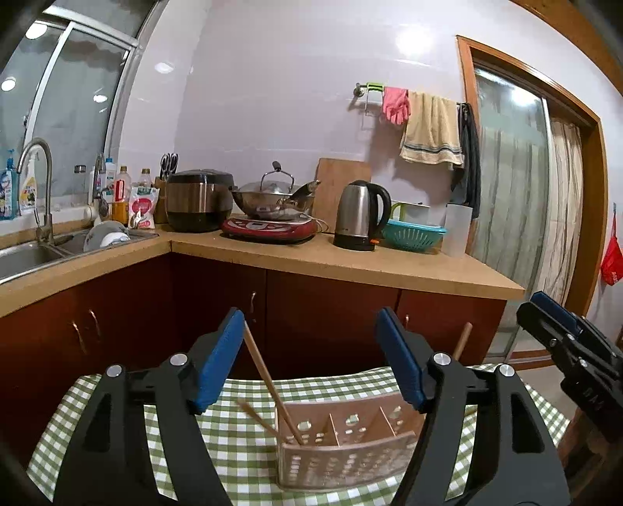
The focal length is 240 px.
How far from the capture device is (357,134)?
3.485 ft

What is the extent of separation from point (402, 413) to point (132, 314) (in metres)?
0.72

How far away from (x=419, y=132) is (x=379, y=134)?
203 millimetres

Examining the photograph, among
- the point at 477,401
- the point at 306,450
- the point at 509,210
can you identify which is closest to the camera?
the point at 477,401

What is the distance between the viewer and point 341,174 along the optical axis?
1086 millimetres

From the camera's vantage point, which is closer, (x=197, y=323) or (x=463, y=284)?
(x=463, y=284)

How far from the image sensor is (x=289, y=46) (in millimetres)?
1008

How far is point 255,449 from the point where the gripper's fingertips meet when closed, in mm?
305

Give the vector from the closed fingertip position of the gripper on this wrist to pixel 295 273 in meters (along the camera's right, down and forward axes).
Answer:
(-0.044, 0.024, 0.503)

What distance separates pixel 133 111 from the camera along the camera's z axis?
2.815ft

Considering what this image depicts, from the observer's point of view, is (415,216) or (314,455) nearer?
(314,455)

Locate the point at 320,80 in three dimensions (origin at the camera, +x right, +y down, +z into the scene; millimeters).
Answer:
(43, -897, 1031)

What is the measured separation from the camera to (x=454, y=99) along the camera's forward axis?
0.90 metres

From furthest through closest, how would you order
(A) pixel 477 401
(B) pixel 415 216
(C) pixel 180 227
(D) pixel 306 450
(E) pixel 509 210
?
(E) pixel 509 210 → (B) pixel 415 216 → (C) pixel 180 227 → (D) pixel 306 450 → (A) pixel 477 401

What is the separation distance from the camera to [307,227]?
0.87 m

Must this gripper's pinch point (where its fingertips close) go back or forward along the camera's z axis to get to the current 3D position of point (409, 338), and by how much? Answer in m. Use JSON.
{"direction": "back", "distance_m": 0.042}

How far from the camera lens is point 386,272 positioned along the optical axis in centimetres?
58.4

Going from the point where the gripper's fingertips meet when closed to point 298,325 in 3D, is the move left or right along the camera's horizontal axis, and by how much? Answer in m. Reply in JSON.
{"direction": "left", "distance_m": 0.040}

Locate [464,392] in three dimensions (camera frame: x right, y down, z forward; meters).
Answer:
(0.050, 0.046, 0.056)

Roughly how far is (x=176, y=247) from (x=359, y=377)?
0.66 meters

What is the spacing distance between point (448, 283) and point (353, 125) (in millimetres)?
877

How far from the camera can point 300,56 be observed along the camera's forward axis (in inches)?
39.92

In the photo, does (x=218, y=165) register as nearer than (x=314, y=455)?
No

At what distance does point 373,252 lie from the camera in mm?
792

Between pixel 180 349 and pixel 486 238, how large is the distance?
69.50 inches

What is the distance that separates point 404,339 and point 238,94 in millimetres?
1471

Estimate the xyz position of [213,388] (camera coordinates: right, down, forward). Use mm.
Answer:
(-36, 50, 73)
